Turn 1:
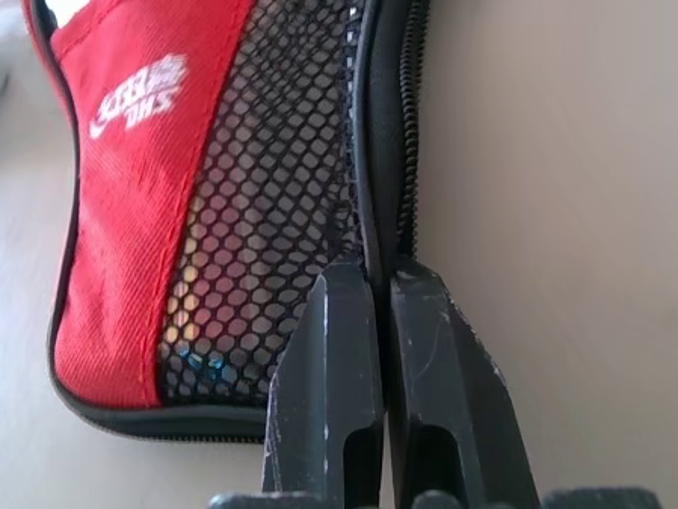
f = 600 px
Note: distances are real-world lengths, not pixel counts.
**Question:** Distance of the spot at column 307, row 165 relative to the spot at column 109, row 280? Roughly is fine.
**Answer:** 6 centimetres

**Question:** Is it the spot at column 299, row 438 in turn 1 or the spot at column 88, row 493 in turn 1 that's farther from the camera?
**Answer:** The spot at column 88, row 493 in turn 1

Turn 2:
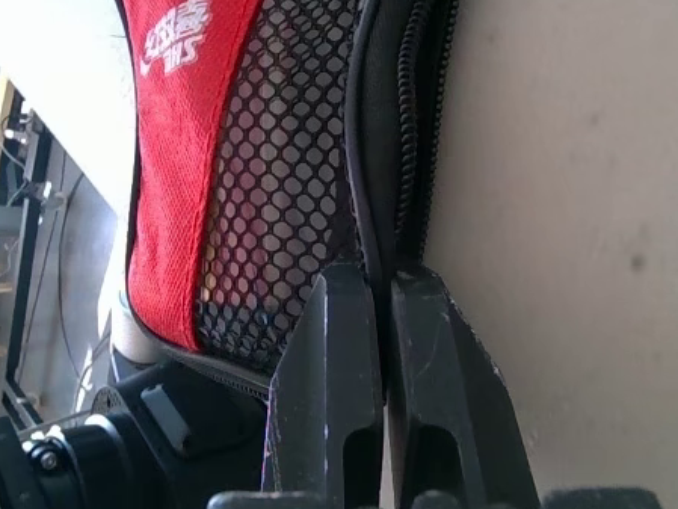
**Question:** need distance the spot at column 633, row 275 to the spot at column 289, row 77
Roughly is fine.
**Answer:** 8 centimetres

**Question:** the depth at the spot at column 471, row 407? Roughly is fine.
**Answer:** 8 centimetres

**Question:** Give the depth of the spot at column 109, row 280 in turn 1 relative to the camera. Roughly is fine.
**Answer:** 14 centimetres

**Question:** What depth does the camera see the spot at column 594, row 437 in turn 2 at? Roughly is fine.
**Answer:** 10 centimetres

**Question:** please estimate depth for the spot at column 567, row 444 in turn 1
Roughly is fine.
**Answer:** 11 centimetres

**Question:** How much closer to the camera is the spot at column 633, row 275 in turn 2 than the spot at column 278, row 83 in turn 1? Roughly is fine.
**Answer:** 4 centimetres

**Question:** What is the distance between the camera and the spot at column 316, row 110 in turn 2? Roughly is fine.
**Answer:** 12 centimetres

